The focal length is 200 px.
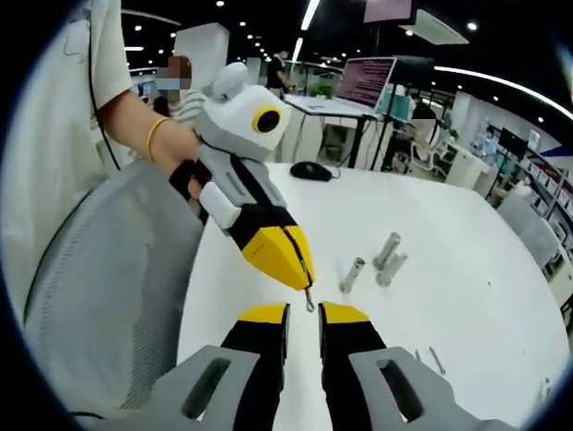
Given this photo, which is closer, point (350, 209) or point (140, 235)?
point (140, 235)

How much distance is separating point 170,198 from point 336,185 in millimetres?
389

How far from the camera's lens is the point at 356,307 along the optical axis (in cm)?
23.1

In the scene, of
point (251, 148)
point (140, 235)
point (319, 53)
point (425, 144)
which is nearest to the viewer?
point (251, 148)

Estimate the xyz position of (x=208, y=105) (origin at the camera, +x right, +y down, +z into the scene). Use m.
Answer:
(-0.068, -0.094, 0.140)

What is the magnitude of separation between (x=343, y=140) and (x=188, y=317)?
2628mm

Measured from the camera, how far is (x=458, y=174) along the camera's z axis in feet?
7.32

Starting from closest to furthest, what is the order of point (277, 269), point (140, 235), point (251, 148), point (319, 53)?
point (277, 269)
point (251, 148)
point (140, 235)
point (319, 53)

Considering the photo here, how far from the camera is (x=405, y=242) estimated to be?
1.117ft

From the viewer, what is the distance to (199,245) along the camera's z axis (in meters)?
0.30

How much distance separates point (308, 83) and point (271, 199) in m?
4.96

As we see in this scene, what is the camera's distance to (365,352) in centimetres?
5.6

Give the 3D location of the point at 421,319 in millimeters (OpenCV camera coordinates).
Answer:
(196, 154, 206)

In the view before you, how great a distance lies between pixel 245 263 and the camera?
27.9 cm

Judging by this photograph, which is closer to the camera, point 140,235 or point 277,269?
point 277,269

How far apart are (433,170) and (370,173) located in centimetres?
350.4

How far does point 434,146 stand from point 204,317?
2.50 m

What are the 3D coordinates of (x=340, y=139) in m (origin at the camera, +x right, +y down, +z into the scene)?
(0.716, -1.023, 2.428)

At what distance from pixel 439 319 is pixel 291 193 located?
1.283 ft

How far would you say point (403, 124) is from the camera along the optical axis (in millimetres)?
1439

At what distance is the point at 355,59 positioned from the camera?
62.9cm

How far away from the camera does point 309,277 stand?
0.13m

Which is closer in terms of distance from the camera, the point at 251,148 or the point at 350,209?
the point at 251,148
